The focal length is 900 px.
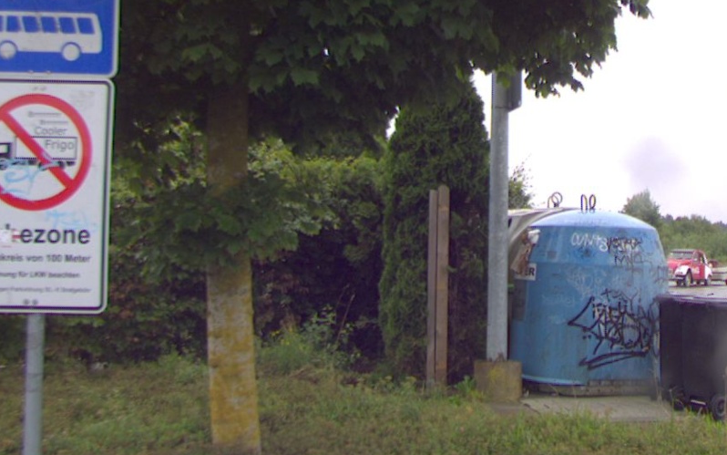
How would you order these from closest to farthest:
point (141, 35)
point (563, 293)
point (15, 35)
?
1. point (15, 35)
2. point (141, 35)
3. point (563, 293)

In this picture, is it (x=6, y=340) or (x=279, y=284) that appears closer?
(x=6, y=340)

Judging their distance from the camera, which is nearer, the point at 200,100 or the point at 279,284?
the point at 200,100

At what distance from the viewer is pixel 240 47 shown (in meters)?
4.27

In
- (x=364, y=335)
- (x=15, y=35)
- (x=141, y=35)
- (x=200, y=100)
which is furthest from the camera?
(x=364, y=335)

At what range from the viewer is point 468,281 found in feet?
27.9

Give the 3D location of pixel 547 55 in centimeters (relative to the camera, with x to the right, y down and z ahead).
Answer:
(116, -104, 557)

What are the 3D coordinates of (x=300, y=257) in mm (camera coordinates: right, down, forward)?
(-655, 307, 9816)

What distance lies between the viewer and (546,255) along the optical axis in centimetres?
804

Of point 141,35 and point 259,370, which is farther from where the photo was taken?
point 259,370

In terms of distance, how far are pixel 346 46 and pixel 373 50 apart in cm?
33

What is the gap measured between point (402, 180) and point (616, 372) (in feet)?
8.38

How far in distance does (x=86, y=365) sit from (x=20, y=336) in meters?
0.59

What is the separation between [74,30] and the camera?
3.75m

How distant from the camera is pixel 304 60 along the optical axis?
4047 millimetres

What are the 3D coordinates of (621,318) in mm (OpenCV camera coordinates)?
(2284, 777, 7775)

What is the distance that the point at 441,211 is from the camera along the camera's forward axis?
814cm

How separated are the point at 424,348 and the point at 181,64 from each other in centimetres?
461

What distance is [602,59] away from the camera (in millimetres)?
4648

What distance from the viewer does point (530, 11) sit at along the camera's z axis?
4593mm

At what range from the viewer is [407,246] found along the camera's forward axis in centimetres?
831

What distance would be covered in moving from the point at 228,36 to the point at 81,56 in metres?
0.59

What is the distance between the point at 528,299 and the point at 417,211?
1.29 m
